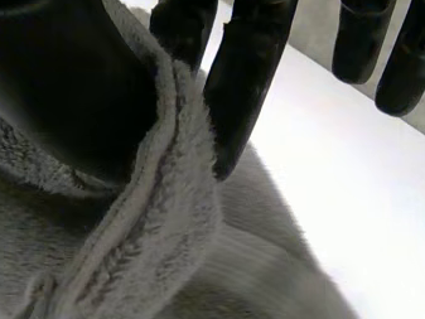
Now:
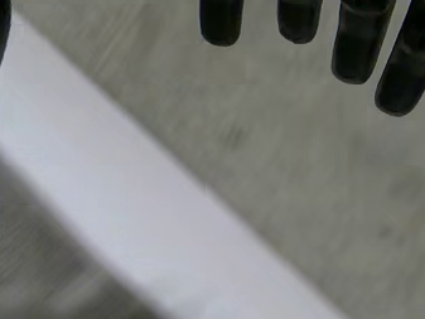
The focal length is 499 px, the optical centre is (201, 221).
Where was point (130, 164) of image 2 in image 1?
[330, 107]
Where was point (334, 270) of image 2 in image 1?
out of view
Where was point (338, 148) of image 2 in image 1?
out of view
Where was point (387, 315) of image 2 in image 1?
out of view
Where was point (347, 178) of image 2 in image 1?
out of view
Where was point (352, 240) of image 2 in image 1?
out of view
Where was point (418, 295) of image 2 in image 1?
out of view
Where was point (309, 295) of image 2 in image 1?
out of view
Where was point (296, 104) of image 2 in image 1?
out of view
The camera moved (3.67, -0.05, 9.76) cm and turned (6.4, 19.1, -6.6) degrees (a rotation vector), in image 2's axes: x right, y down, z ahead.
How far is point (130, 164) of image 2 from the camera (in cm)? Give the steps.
Match in image 1: (330, 107)
Lens distortion: small
With the camera's turn undone = (330, 107) rotated by (-6.4, -19.1, 6.6) degrees = (169, 173)
Shift in x = 169 - 130 = 39 px
Pixels from centre = 169 - 201 = -32 px
Depth = (focal length * move right - pixels from centre * move ahead) / shift = (499 * 3.67 - (-32) * 9.76) / 39 = (1831.33 - (-312.32)) / 39 = 2143.65 / 39 = 55.0 cm
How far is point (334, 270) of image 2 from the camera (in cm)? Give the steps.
Match in image 1: out of view, so can't triangulate
Depth by eye ~ 57.8 cm
